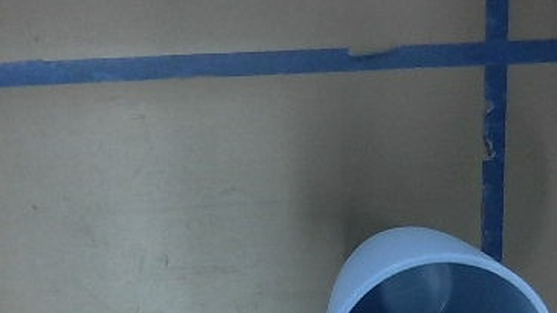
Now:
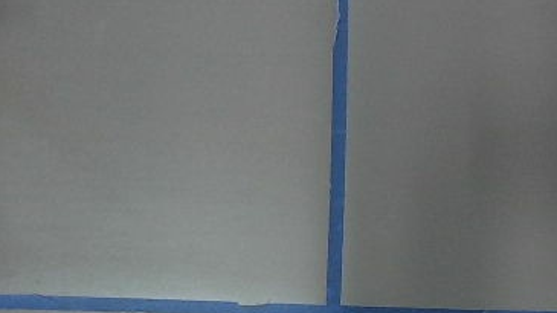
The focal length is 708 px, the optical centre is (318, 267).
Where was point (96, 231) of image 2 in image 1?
out of view
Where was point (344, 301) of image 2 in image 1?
[512, 34]
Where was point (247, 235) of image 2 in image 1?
out of view
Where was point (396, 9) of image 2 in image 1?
out of view
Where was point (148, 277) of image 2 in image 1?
[207, 18]
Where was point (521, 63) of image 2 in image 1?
out of view
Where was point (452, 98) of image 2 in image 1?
out of view
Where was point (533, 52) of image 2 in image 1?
out of view
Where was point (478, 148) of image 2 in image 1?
out of view
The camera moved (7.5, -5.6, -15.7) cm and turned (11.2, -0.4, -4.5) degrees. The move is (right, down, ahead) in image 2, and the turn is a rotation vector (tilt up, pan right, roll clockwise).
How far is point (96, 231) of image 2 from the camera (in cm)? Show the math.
Match in image 1: out of view, so can't triangulate
Depth by eye ≈ 47.6 cm
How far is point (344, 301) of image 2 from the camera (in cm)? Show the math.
Match in image 1: (512, 34)
Lens distortion: small
Without the rotation = (512, 34) rotated by (-11.2, 0.4, 4.5) degrees = (521, 195)
Shift in x = 521 − 344 = 177 px
Pixels from centre = 521 − 318 = 203 px
Depth = (focal length × move right − pixels from centre × move ahead) / shift = (708 × 7.5 − 203 × (-15.7)) / 177 = (5310 − (-3187.1)) / 177 = 8497.1 / 177 = 48.0 cm
